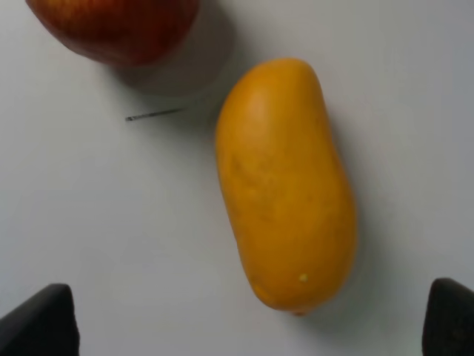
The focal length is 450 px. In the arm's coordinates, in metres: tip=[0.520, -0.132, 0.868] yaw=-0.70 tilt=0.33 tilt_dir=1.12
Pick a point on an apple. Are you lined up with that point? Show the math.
Apple: at (115, 28)
Going straight down, the gripper lands at: (253, 228)
Offset right in the image ≈ -0.059 m
Offset up in the image ≈ 0.087 m
Image right, in the arm's axes = (cos(yaw), sin(yaw)) = (cos(-0.70), sin(-0.70)) = (0.765, -0.644)
Image up, in the arm's axes = (-sin(yaw), cos(yaw)) = (0.644, 0.765)
Move = offset right × image right + offset up × image up = -0.059 × (0.765, -0.644) + 0.087 × (0.644, 0.765) = (0.011, 0.105) m
Target = tip + move = (0.520, -0.132) + (0.011, 0.105) = (0.531, -0.027) m
Distance to move = √(0.011² + 0.105²) = 0.106 m
Lined up (within 0.02 m)? 0.106 ≥ 0.02, so no
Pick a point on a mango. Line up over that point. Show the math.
Mango: at (285, 186)
Going straight down, the gripper lands at: (253, 228)
Offset right in the image ≈ 0.014 m
Offset up in the image ≈ 0.020 m
Image right, in the arm's axes = (cos(yaw), sin(yaw)) = (cos(-0.70), sin(-0.70)) = (0.765, -0.644)
Image up, in the arm's axes = (-sin(yaw), cos(yaw)) = (0.644, 0.765)
Move = offset right × image right + offset up × image up = 0.014 × (0.765, -0.644) + 0.020 × (0.644, 0.765) = (0.024, 0.006) m
Target = tip + move = (0.520, -0.132) + (0.024, 0.006) = (0.544, -0.126) m
Distance to move = √(0.024² + 0.006²) = 0.025 m
Lined up before the move (within 0.02 m)? 0.025 ≥ 0.02, so no
